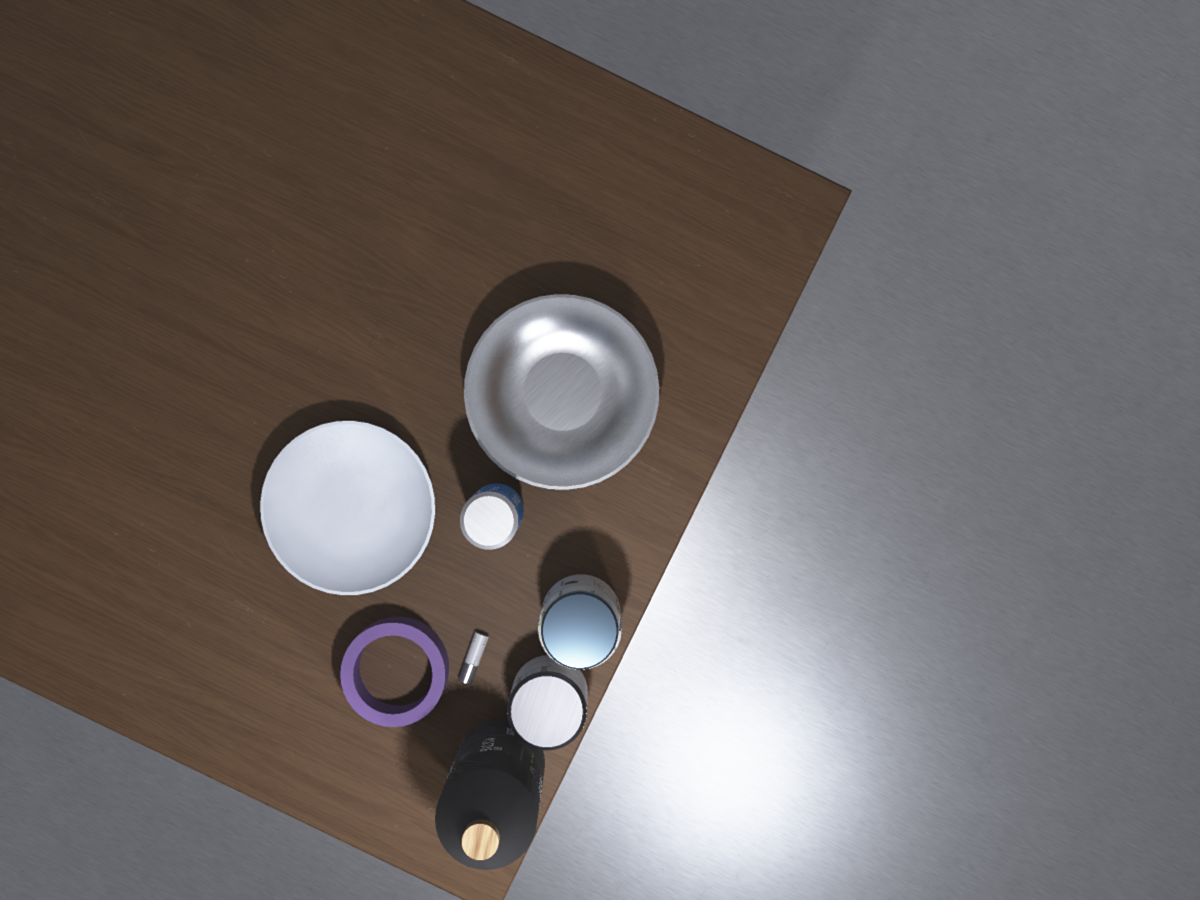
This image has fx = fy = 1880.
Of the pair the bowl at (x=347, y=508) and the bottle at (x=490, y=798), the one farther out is the bowl.
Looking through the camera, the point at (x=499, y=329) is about 1.8 metres away.
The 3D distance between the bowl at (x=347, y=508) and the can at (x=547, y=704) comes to 0.3 metres.
